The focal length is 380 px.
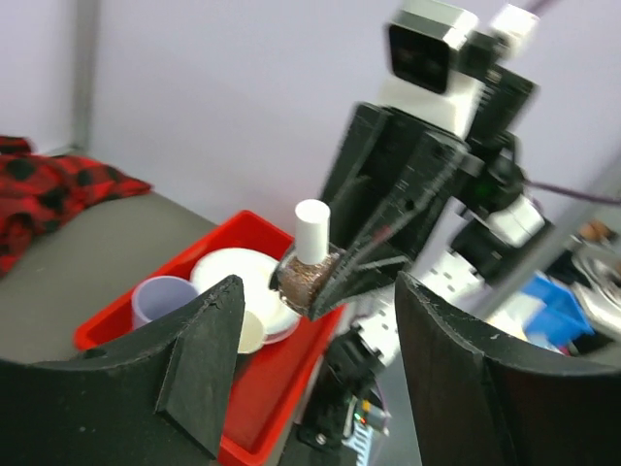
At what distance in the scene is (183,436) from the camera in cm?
8.7

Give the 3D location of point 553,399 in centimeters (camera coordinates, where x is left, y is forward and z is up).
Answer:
(-3.0, 4.6, -2.1)

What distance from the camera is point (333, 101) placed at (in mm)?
708

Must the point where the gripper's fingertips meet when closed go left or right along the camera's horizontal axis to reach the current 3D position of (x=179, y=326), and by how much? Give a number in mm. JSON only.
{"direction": "left", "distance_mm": 34}

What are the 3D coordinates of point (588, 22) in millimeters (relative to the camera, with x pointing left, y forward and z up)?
(-405, 556, 312)

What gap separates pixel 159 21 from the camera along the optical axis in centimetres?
72.9

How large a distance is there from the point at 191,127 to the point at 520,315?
86.9cm

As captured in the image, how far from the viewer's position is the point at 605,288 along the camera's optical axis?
1201mm

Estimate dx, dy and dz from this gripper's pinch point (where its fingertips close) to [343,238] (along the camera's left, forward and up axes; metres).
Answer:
(-0.018, 0.105, 0.016)

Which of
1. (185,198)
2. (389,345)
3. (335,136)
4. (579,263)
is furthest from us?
(579,263)

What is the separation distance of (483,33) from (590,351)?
5.159 ft

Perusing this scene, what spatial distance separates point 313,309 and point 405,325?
0.251 ft

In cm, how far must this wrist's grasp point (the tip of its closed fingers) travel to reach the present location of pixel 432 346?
6.1

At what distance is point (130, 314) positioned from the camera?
0.56 m

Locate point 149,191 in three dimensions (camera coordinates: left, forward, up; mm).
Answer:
(380, 867, 96)

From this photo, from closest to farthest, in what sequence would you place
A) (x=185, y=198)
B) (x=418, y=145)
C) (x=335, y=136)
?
(x=418, y=145) → (x=335, y=136) → (x=185, y=198)

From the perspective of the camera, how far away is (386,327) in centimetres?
55.3

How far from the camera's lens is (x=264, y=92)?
738mm

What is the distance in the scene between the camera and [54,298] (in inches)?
22.95

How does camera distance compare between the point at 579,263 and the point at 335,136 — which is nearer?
the point at 335,136

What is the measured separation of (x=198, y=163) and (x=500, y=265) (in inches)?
25.51

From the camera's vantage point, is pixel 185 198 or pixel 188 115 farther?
pixel 185 198

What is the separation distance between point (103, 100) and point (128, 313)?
54.9cm

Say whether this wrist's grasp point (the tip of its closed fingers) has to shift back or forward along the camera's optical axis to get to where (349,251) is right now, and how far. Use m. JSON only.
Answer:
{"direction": "forward", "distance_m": 0.055}

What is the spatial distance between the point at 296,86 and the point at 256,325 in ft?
1.46

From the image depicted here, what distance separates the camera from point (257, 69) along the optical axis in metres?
0.72

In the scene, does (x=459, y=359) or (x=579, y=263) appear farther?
(x=579, y=263)
